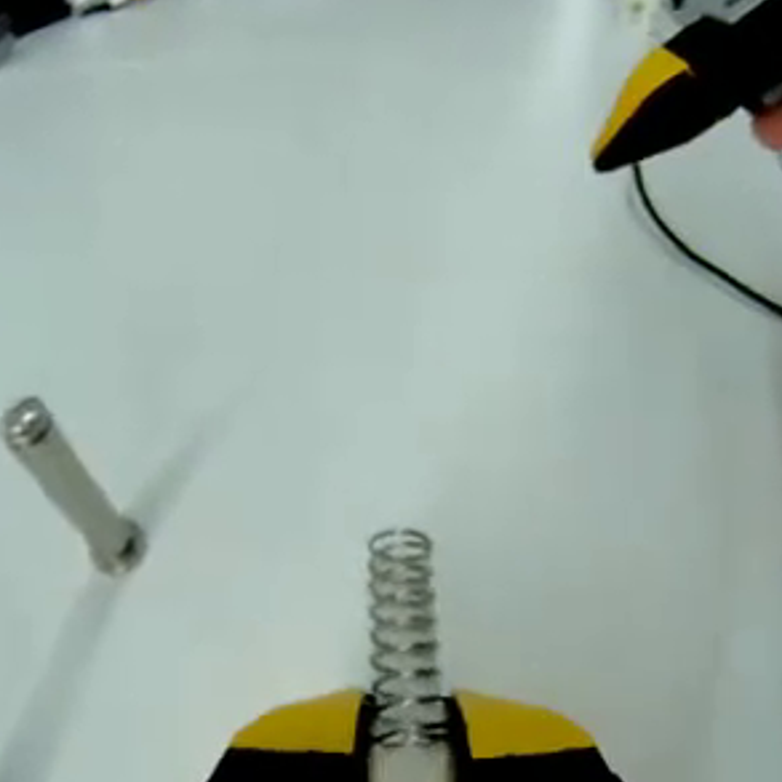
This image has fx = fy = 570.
**Question:** If I exchange the positions of the spring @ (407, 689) and the metal pin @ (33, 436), which way does the metal pin travel in this photo, right or left?
**Answer:** Right.

**Question:** If paint floods the photo upward from the bottom, does the spring stay clear of it longer than the metal pin?
**Answer:** No.

**Question:** If this photo were flipped left-to-right, would the spring be to the left or right of the metal pin?
**Answer:** Left.

**Question:** Would the spring have a bigger row number than the metal pin in an image array where row 0 is the top?
**Answer:** Yes.

